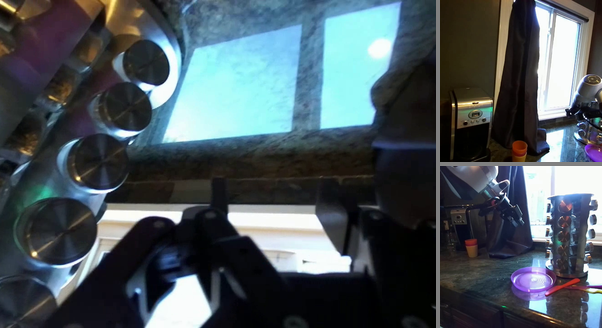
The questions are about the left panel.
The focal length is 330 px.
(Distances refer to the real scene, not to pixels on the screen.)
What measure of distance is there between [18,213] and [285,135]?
34.5 cm

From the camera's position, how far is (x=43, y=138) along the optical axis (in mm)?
276

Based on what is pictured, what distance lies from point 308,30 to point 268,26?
0.131 ft

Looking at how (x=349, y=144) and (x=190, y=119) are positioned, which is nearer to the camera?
(x=349, y=144)

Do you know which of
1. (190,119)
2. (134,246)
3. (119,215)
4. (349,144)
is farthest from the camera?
(119,215)

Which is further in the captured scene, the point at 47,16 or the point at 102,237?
the point at 102,237

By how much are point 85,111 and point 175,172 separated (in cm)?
34.9

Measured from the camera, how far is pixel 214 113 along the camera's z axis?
1.547ft

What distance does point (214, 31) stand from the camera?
355 millimetres

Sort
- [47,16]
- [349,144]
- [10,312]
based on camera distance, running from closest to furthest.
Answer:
[10,312], [47,16], [349,144]

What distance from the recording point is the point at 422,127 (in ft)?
1.11

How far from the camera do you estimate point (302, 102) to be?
417mm

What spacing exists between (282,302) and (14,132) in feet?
0.86

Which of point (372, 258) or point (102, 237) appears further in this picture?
point (102, 237)

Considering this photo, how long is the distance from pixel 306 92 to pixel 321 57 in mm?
53

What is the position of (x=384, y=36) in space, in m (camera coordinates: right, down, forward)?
(0.159, -0.122, 0.322)

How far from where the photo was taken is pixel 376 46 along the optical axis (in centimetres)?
33.3

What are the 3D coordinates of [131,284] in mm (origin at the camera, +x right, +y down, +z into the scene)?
(-23, 33, 90)

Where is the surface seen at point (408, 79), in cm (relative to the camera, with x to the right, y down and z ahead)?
(19.9, -8.8, 35.3)

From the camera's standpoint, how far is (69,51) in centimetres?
28.6

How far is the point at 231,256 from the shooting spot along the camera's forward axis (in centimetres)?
9.4

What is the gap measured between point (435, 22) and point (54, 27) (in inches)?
13.11

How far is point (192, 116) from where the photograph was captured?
0.49 m
